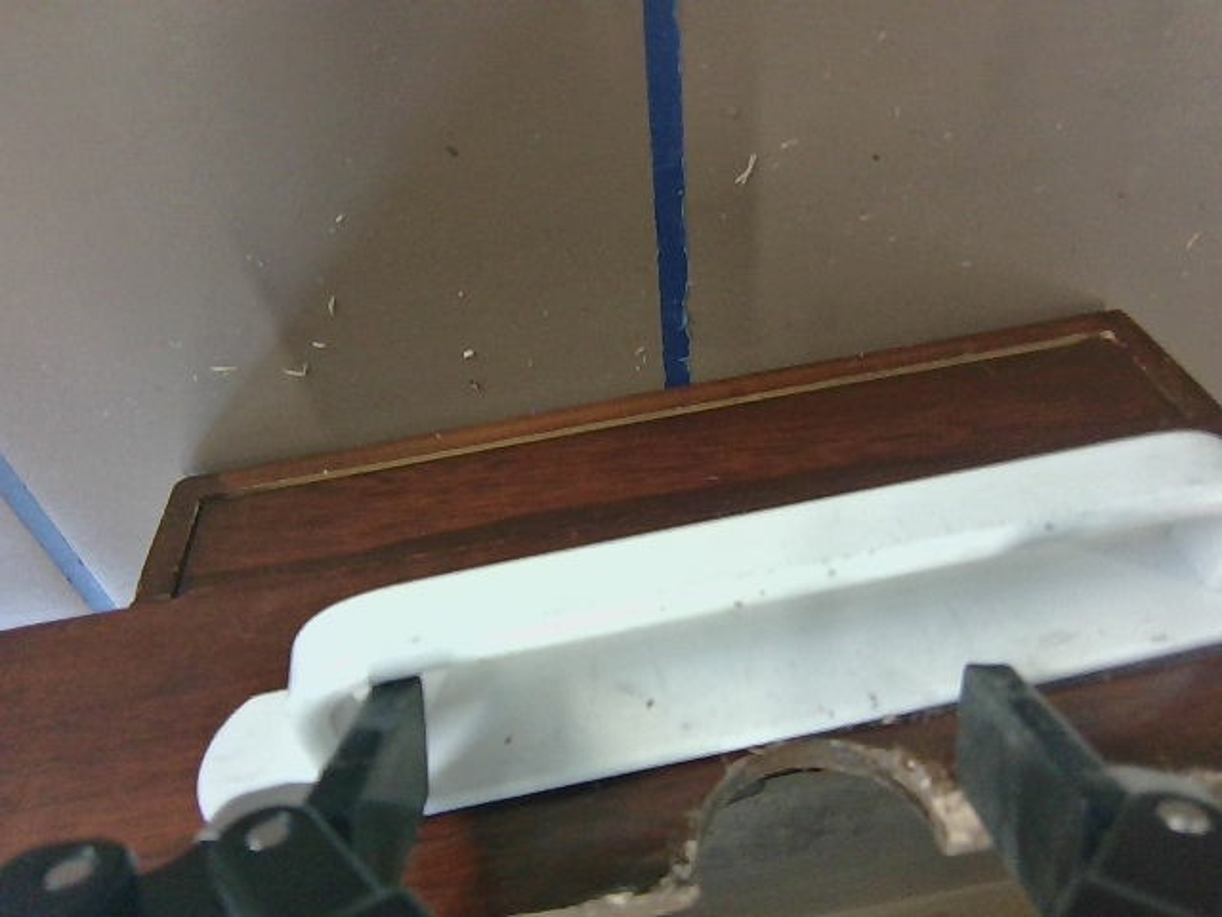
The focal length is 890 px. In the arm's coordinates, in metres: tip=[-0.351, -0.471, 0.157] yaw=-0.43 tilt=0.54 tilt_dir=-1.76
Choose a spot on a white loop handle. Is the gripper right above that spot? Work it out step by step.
White loop handle: pixel (764, 631)
Where the gripper would land: (682, 634)
Error right in the picture ~ 0.016 m
Error up in the picture ~ -0.005 m
Picture right, in the arm's axes = (cos(yaw), sin(yaw)) = (cos(-0.43), sin(-0.43)) = (0.909, -0.417)
Picture up, in the arm's axes = (-sin(yaw), cos(yaw)) = (0.417, 0.909)
Move = error right * picture right + error up * picture up = 0.016 * (0.909, -0.417) + (-0.005) * (0.417, 0.909) = (0.012, -0.011) m
Goal = tip + move = (-0.351, -0.471) + (0.012, -0.011) = (-0.339, -0.482) m
Length of the move = sqrt(0.012**2 + (-0.011)**2) = 0.016 m
Lined up (within 0.02 m)? 0.016 < 0.02, so yes
